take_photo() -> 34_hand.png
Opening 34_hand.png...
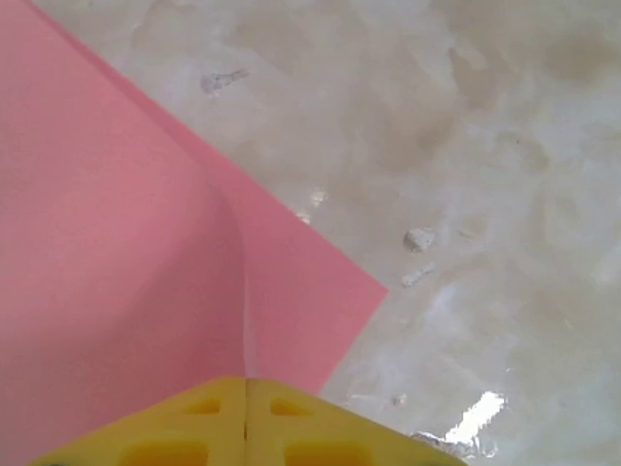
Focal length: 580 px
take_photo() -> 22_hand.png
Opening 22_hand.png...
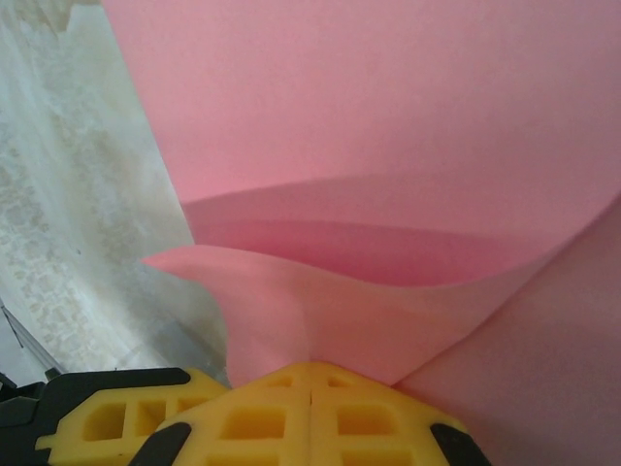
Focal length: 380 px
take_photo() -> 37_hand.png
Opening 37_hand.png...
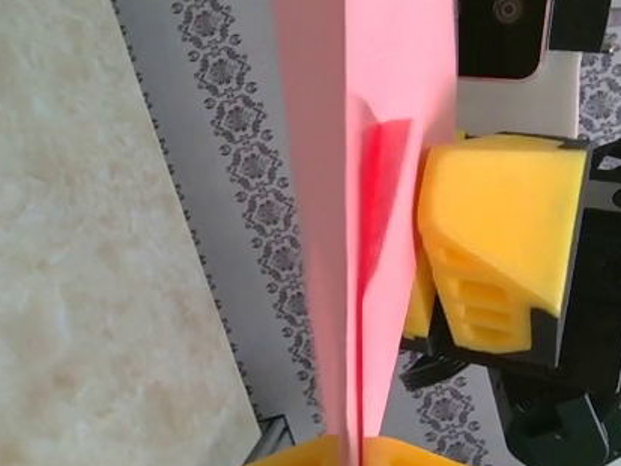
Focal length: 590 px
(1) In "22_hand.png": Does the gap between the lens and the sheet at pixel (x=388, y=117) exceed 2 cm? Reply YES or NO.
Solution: YES
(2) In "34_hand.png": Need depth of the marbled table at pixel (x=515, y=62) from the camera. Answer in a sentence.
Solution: From where the picture was taken, the marbled table at pixel (x=515, y=62) is about 18.4 cm away.
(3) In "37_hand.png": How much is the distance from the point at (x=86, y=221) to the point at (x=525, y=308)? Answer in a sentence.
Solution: Taking depth into account, the point at (x=86, y=221) and the point at (x=525, y=308) are 44.4 cm apart.
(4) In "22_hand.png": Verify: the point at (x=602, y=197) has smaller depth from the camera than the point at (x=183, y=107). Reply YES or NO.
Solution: YES
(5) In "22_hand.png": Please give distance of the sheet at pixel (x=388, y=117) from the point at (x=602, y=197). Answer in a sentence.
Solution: Measured point to point, the sheet at pixel (x=388, y=117) and the point at (x=602, y=197) are 2.8 cm apart.
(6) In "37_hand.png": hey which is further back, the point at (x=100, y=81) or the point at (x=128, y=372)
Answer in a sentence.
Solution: Between the point at (x=100, y=81) and the point at (x=128, y=372), the one lying at greater depth is the point at (x=100, y=81).
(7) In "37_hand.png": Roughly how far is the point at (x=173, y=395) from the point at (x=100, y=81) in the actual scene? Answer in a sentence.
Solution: Measured in 3D, the distance from the point at (x=173, y=395) to the point at (x=100, y=81) is 30.7 cm.
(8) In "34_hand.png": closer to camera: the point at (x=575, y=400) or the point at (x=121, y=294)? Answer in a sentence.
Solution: Comparing the point at (x=575, y=400) with the point at (x=121, y=294), the nearer to the camera is the point at (x=121, y=294).
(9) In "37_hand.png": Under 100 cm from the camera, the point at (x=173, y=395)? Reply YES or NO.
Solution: YES
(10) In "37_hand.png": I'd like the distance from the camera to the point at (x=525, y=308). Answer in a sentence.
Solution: The range from the camera to the point at (x=525, y=308) is 11.9 cm.
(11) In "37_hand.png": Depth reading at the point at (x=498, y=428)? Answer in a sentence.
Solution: From the lens, the point at (x=498, y=428) is about 69.2 cm away.
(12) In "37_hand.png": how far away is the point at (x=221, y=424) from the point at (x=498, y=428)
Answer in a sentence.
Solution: Measured point to point, the point at (x=498, y=428) and the point at (x=221, y=424) are 33.1 cm apart.
